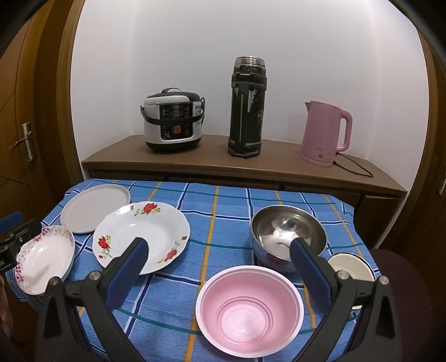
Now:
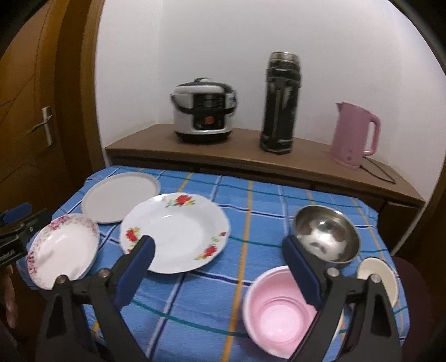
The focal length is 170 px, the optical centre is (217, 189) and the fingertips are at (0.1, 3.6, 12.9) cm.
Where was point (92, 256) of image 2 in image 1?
[69, 264]
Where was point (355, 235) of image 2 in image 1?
[321, 231]
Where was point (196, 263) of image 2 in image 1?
[158, 266]
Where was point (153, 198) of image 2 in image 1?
[122, 208]
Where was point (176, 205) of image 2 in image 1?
[143, 213]
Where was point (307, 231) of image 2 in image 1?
[268, 231]
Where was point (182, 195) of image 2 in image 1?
[149, 204]
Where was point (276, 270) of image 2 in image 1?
[230, 270]
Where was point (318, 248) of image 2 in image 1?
[283, 248]
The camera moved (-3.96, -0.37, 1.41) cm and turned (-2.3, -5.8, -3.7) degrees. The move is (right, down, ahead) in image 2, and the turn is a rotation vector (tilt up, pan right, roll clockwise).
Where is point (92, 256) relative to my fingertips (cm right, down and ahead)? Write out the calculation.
Match in image 1: (69, 264)
Lens distortion: too large to triangulate
Estimated depth ~ 20.2 cm
Right of the camera ~ -20.1 cm
Down from the camera ~ 10.7 cm
From the fingertips = (right, down, depth) - fingertips = (-20.1, 10.7, 20.2) - (0.1, 3.6, 12.9) = (-20.2, 7.1, 7.3) cm
Would the fingertips close on that exact spot? no
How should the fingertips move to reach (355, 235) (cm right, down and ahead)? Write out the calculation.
Match in image 1: (321, 231)
Lens distortion: too large to triangulate
Estimated depth ~ 20.5 cm
Right of the camera ~ 22.7 cm
Down from the camera ~ 7.5 cm
From the fingertips = (right, down, depth) - fingertips = (22.7, 7.5, 20.5) - (0.1, 3.6, 12.9) = (22.6, 3.9, 7.6) cm
Would the fingertips close on that exact spot? no
